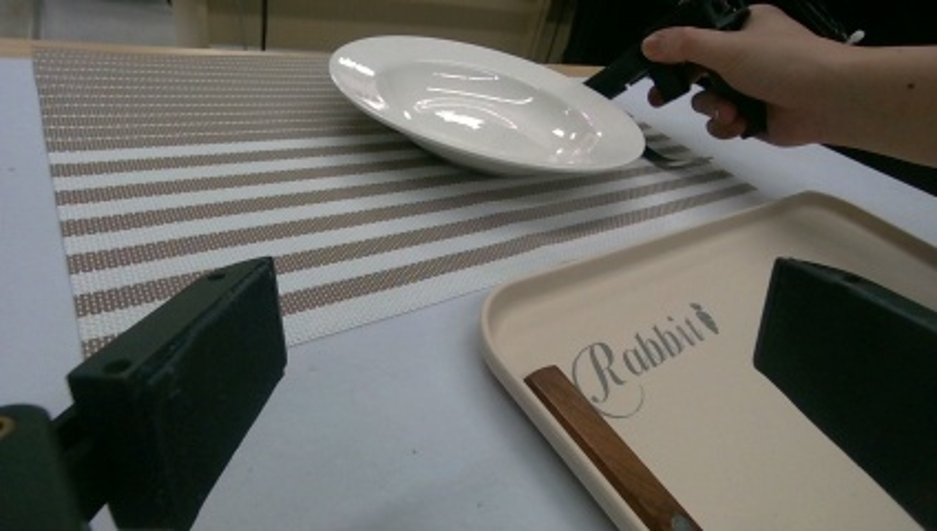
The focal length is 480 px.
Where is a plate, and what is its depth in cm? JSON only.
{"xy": [504, 116], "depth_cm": 37.4}
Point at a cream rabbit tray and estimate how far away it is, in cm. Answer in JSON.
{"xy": [639, 317], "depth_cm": 22.2}
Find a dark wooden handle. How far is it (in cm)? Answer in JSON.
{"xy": [655, 505], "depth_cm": 13.6}
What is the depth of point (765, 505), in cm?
16.1
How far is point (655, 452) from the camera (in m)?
0.166
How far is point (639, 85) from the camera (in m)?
0.597
